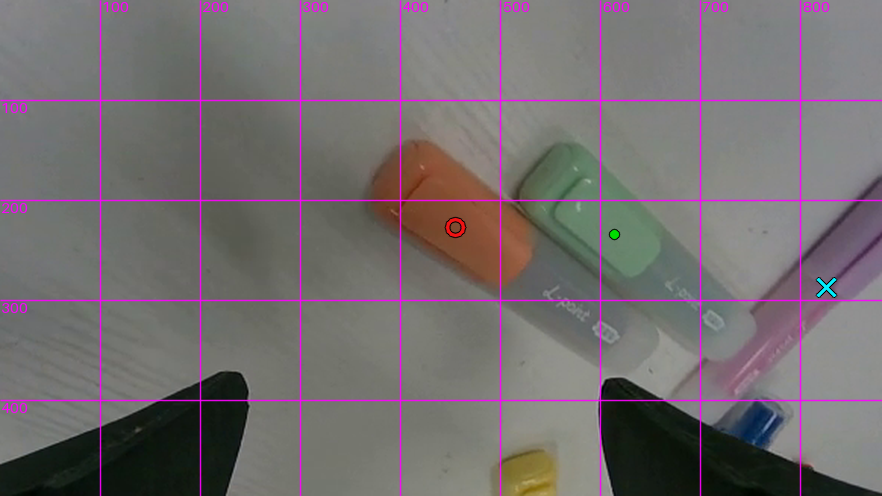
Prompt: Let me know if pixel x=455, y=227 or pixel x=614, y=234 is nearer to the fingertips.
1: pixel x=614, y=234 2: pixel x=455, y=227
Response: 2

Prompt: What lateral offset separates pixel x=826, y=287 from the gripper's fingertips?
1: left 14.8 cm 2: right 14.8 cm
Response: 2

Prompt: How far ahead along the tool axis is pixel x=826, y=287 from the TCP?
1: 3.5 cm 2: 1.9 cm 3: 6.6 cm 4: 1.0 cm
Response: 3

